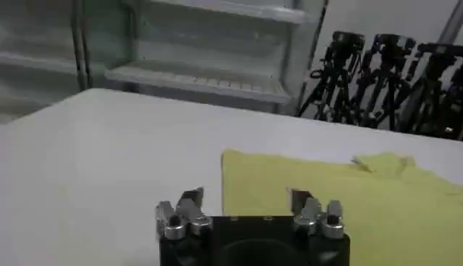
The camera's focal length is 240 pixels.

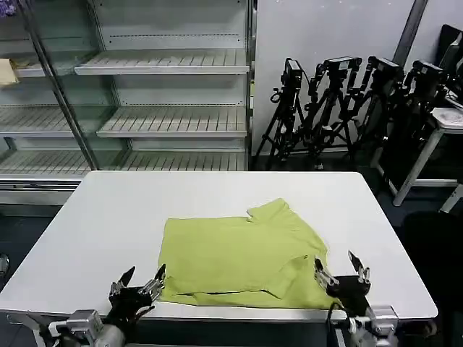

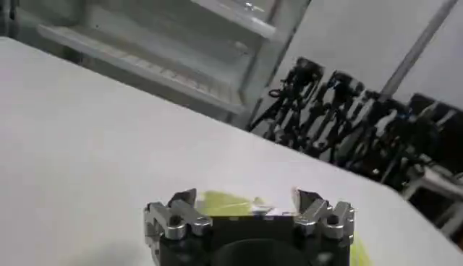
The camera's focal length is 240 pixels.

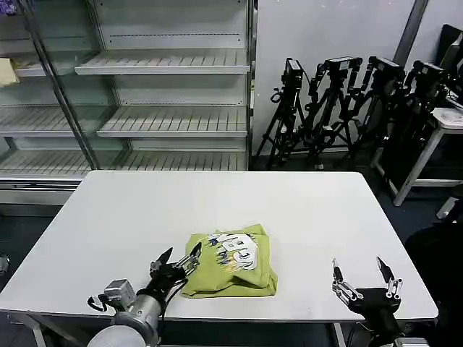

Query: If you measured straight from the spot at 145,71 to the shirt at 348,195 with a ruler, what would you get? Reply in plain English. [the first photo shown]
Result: Best guess: 44.1 inches.
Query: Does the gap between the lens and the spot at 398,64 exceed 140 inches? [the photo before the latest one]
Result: Nope
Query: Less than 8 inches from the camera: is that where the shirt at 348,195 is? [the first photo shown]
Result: Nope
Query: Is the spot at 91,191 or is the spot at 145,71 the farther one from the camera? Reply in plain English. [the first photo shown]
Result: Probably the spot at 145,71.
